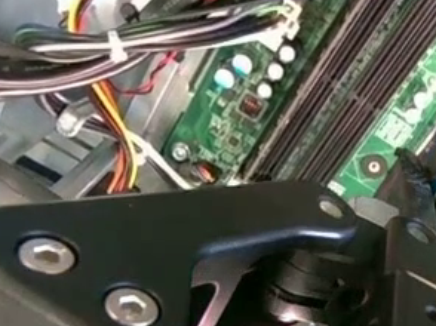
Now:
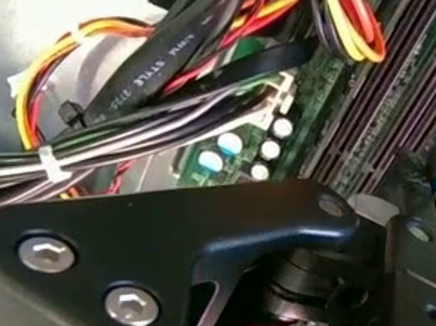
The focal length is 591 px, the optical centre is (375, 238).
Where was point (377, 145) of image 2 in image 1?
[361, 78]
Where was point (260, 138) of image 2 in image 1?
[266, 63]
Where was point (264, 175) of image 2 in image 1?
[267, 95]
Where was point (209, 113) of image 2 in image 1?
[236, 24]
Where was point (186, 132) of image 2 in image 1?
[218, 35]
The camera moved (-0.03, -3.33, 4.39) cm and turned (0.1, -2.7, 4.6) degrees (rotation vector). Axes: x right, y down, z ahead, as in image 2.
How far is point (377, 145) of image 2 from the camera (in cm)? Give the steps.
Match in image 1: (361, 78)
Lens distortion: small
With the camera's turn undone = (361, 78) rotated by (-0.1, 2.7, -4.6) degrees = (376, 80)
Disparity in y = 80 − 145 = -65 px
Pixels from centre = 80 − 238 = -158 px
Depth = (focal length × move down − pixels from centre × move ahead) / disparity = (591 × (-3.33) − (-158) × 4.39) / (-65) = (-1968.03 − (-693.62)) / (-65) = -1274.41 / (-65) = 19.6 cm
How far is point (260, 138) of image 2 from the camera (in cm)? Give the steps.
Match in image 1: (266, 63)
Lens distortion: small
With the camera's turn undone = (266, 63) rotated by (-0.1, 2.7, -4.6) degrees = (281, 74)
Disparity in y = 74 − 138 = -64 px
Pixels from centre = 74 − 238 = -164 px
Depth = (focal length × move down − pixels from centre × move ahead) / disparity = (591 × (-3.33) − (-164) × 4.39) / (-64) = (-1968.03 − (-719.96)) / (-64) = -1248.07 / (-64) = 19.5 cm
